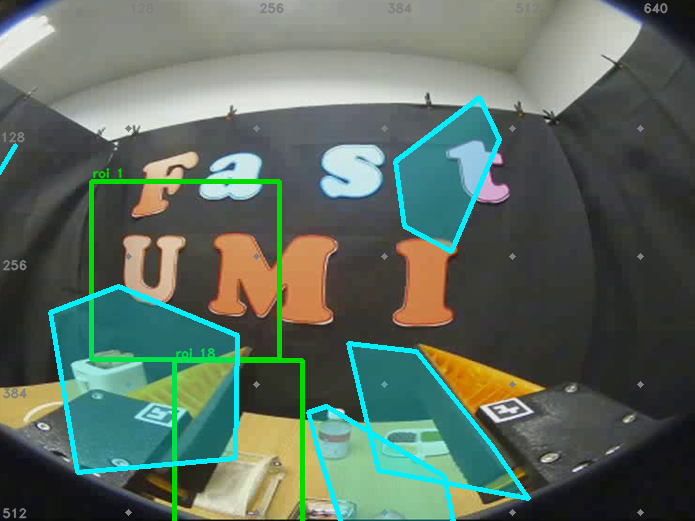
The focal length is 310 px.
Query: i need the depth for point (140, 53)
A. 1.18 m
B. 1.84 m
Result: A. 1.18 m
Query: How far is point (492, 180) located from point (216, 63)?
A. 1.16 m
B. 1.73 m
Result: B. 1.73 m
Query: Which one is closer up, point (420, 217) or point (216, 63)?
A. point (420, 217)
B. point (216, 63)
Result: A. point (420, 217)
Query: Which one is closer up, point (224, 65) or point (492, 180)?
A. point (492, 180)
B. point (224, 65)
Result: A. point (492, 180)
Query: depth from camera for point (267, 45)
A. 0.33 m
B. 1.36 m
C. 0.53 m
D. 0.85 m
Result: B. 1.36 m
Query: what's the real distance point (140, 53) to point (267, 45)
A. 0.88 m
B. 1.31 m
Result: A. 0.88 m
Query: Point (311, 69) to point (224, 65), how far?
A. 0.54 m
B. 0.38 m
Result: A. 0.54 m
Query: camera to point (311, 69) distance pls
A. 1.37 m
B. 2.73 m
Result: A. 1.37 m
